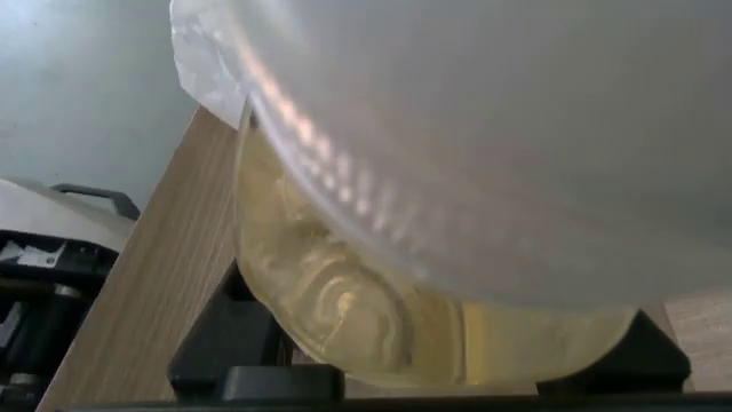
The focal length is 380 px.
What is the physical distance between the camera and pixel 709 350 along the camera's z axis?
0.923 ft

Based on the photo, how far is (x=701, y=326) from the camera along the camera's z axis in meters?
0.291

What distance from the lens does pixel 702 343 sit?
28.6 cm
